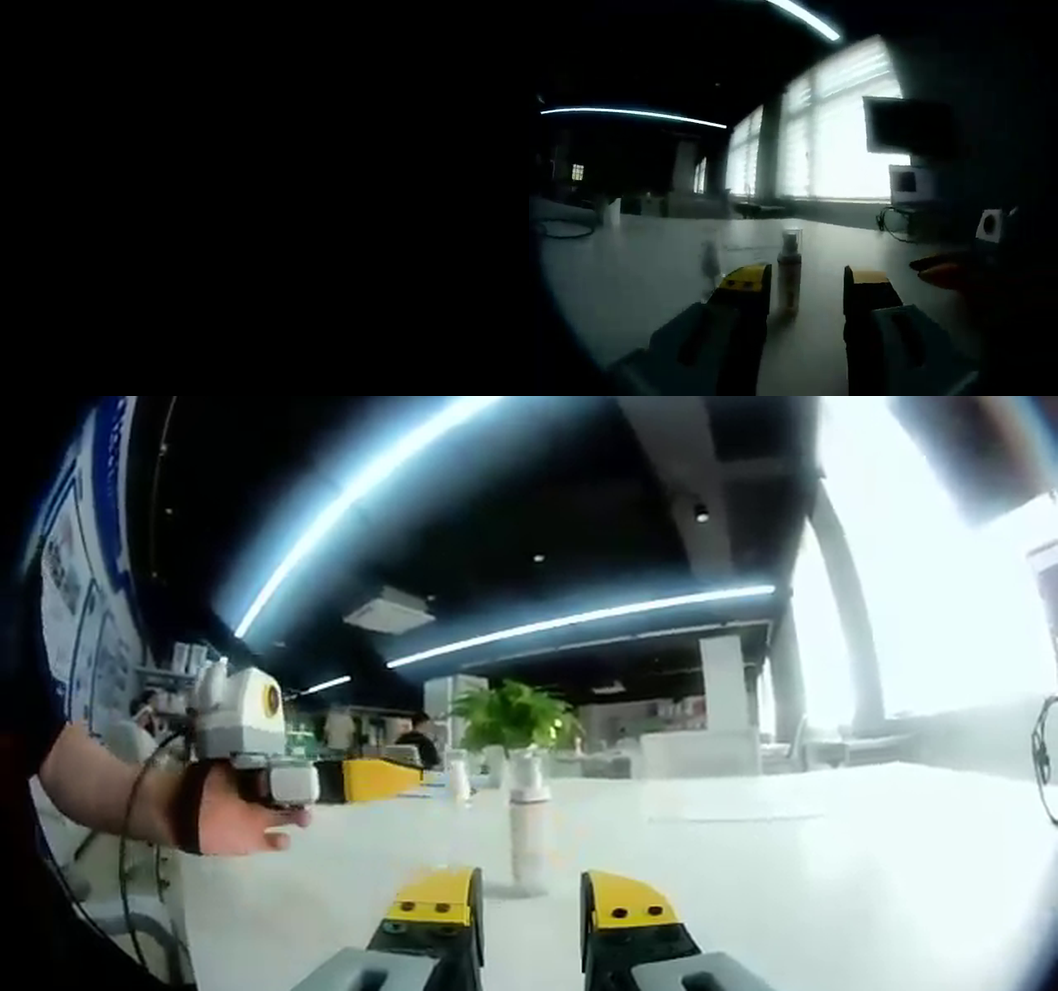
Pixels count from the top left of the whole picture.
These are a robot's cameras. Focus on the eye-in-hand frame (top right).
Query: How far off is the small pale pump bottle at (790, 280) from whoever took this picture, in m? No need to be exact.
Result: around 0.2 m
Query: Distance of the surface at (923, 245) from camera < 0.28 m? (yes/no)
Result: no
Query: Where along the depth axis is the surface at (854, 194), counting from the camera, in m? No need to be exact.
Result: around 1.5 m
